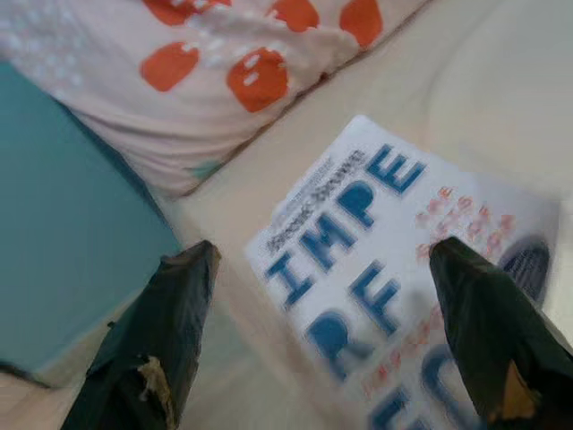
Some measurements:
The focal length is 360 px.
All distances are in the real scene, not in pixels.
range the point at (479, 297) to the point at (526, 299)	9 mm
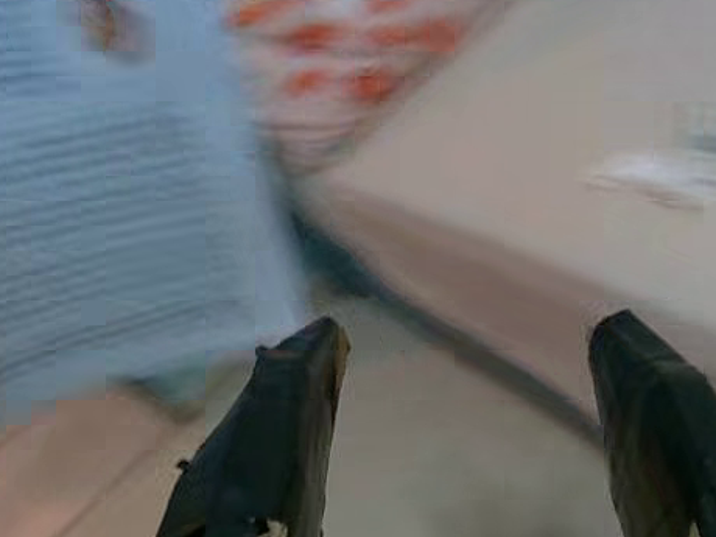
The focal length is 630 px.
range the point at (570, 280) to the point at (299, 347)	499 mm
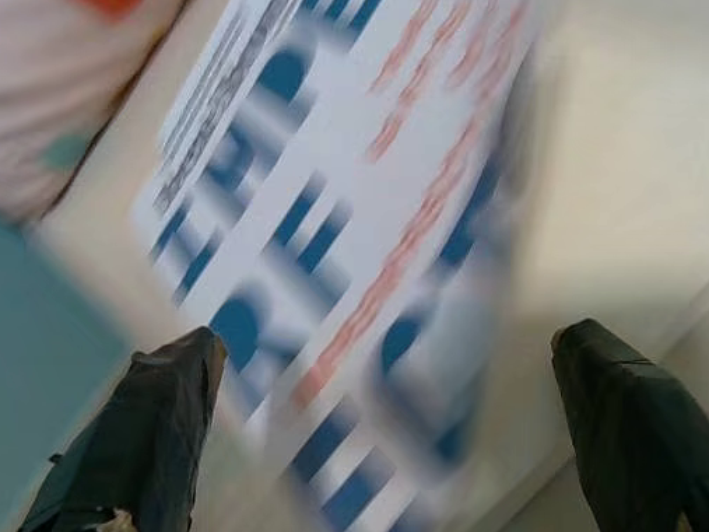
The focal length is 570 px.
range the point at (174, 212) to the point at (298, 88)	66 mm
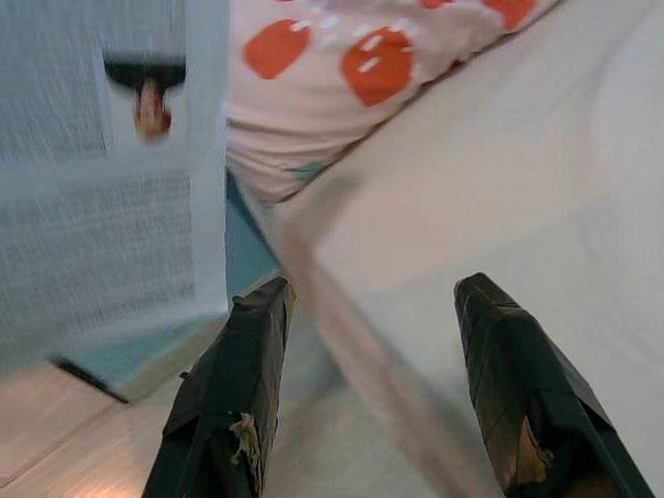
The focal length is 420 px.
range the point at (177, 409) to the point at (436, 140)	325 mm
